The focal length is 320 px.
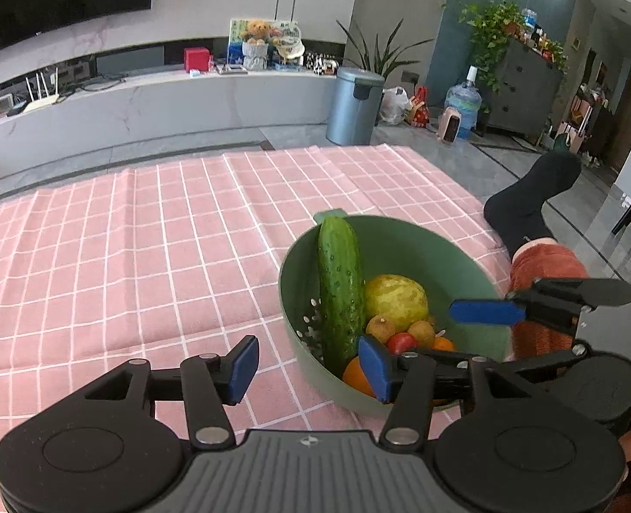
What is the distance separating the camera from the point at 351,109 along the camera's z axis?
4.780 ft

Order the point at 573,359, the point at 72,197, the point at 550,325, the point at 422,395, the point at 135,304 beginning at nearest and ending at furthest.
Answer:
the point at 422,395, the point at 573,359, the point at 550,325, the point at 135,304, the point at 72,197

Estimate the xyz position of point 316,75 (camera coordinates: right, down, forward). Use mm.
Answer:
(9, -990, 1571)

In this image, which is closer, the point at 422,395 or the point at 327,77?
the point at 422,395

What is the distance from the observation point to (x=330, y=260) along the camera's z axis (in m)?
0.262

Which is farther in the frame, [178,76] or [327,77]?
[327,77]

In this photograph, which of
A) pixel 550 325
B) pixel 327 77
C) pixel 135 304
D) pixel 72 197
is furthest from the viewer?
pixel 327 77

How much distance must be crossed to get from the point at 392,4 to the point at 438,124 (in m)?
0.983

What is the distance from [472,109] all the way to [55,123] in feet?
8.460

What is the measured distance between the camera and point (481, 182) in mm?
1633

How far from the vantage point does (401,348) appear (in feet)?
0.747

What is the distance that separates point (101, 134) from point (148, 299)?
4.773ft

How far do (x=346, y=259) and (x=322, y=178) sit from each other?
0.913 ft

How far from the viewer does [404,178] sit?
1.843 feet

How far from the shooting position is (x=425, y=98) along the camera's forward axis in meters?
2.027

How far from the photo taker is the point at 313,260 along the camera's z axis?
0.939 ft

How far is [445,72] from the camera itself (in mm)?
2112

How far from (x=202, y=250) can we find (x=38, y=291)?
0.687 ft

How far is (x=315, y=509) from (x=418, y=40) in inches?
99.67

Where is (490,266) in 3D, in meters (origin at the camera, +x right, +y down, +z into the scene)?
(0.248, 0.013, 0.409)

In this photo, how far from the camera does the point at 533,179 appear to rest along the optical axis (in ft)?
1.421

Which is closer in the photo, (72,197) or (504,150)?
(72,197)

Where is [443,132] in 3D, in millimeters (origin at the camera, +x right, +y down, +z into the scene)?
(861, -834, 1931)
